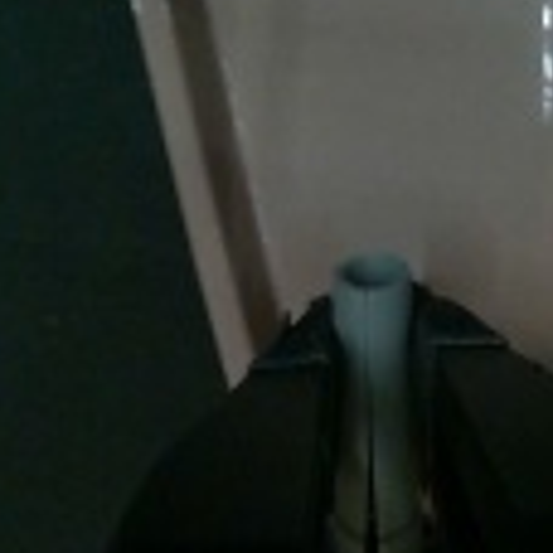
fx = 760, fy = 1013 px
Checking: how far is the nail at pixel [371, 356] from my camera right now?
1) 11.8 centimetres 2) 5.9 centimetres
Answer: 1)
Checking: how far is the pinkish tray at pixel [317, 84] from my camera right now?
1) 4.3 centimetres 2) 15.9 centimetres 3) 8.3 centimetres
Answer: 2)
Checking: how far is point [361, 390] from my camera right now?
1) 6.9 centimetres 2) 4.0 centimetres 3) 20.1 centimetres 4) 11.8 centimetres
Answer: 4)
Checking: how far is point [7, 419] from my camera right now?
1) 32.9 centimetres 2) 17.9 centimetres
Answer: 2)
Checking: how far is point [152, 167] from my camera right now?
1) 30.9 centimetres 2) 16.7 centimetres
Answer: 2)
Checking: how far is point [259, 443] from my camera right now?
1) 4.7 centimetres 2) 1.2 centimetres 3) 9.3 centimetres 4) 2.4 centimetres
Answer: 3)
